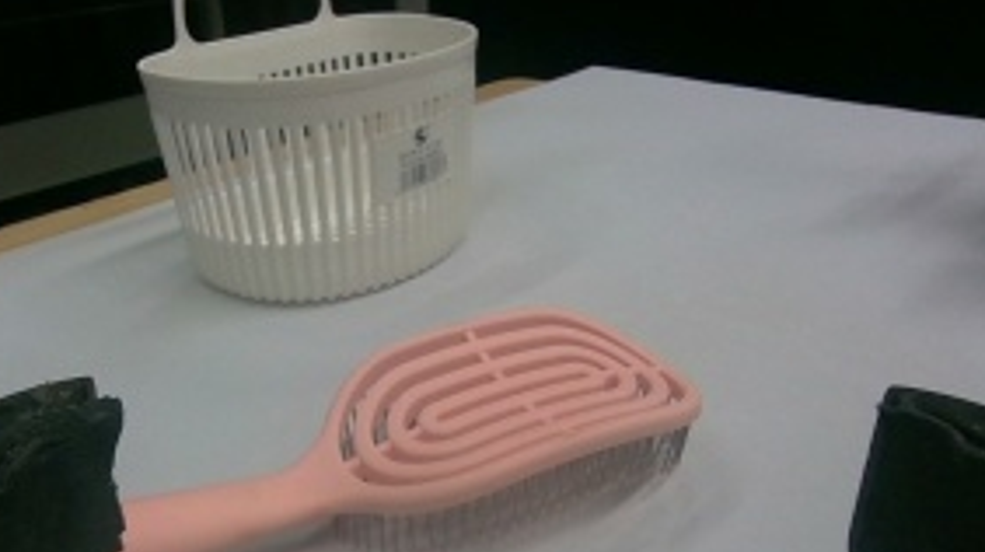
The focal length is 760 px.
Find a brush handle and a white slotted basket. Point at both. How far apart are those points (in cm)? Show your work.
Brush handle: at (190, 529), depth ≈ 20.0 cm
White slotted basket: at (312, 110), depth ≈ 29.6 cm
Gap in the image plane ≈ 14.6 cm
Depth gap = 29.6 − 20.0 = 9.6 cm
Distance = √(gap in the image plane² + depth gap²) = √(14.6² + 9.6²) = 17.5 cm
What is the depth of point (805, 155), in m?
0.491
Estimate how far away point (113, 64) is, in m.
1.746
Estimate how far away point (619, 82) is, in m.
0.678
